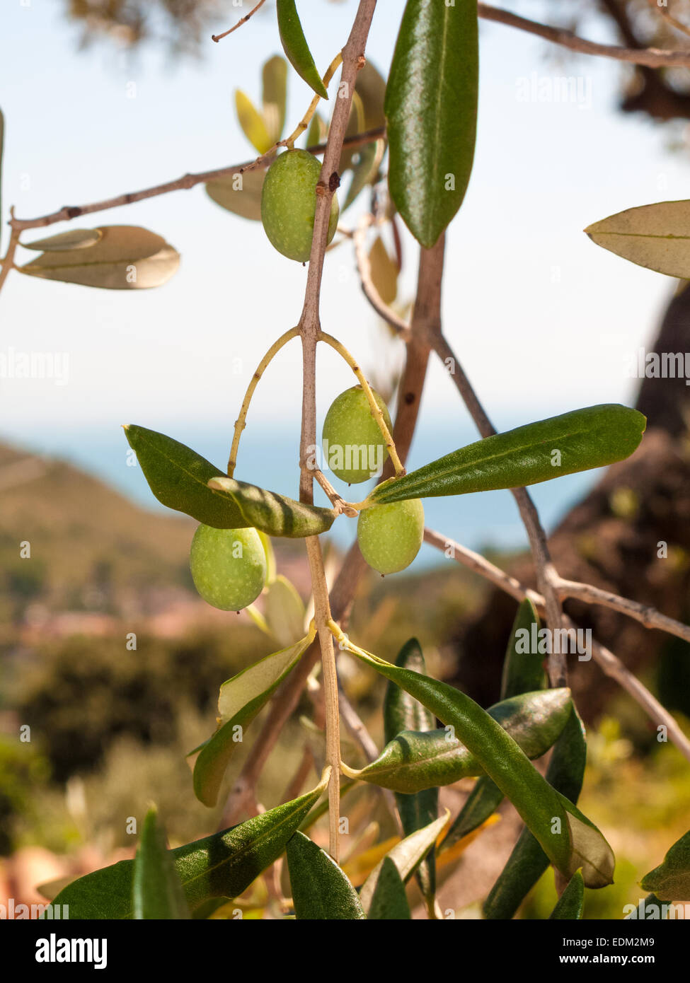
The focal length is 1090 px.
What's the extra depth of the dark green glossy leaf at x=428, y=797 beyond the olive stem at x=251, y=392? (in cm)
~6.9cm
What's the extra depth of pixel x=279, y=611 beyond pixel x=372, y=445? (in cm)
~13.7cm
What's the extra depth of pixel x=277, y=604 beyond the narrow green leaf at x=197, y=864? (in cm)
~14.8cm
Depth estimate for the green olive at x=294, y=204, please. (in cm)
~18.5cm
